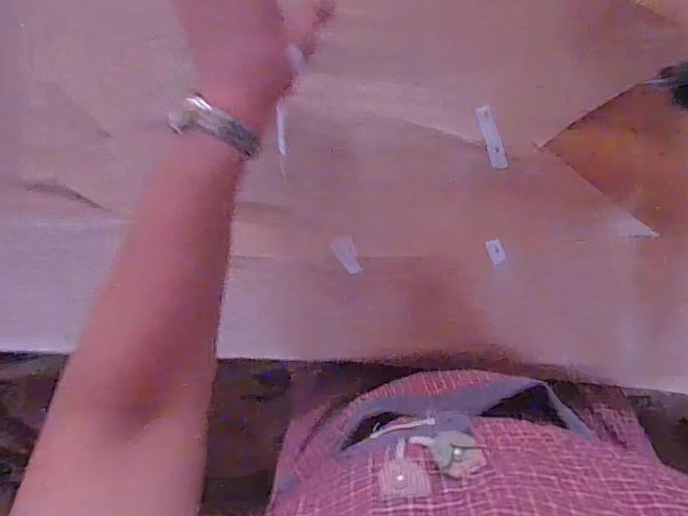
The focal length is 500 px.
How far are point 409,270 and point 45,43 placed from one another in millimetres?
417

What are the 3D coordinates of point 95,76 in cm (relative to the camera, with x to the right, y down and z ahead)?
(-25.2, -18.7, 50.9)

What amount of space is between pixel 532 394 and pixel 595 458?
162 mm

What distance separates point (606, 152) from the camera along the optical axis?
0.427 m

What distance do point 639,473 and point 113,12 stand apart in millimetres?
592

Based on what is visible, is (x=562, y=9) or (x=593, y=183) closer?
(x=562, y=9)

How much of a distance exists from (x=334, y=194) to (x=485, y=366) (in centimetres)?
22.7

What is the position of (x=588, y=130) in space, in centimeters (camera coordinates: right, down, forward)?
(22.1, -11.6, 42.5)

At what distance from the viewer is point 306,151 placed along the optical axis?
1.481 feet

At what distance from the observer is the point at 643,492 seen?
0.725 feet

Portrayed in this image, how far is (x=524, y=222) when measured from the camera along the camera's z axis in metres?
0.462

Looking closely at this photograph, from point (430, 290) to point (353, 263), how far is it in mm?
81

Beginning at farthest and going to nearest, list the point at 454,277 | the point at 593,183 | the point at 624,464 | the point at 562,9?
the point at 454,277, the point at 593,183, the point at 562,9, the point at 624,464

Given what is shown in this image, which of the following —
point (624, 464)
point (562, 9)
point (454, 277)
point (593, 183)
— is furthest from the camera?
point (454, 277)

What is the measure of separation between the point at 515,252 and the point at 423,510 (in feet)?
1.033

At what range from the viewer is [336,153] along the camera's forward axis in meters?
0.460

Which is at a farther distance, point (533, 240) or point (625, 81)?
point (533, 240)

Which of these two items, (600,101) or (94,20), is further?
(94,20)

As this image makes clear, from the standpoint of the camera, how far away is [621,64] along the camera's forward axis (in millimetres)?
399

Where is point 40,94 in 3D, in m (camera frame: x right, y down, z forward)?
(-0.291, -0.160, 0.487)

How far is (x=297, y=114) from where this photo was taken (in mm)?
438

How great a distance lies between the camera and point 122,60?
1.727ft

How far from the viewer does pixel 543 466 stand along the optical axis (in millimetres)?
234
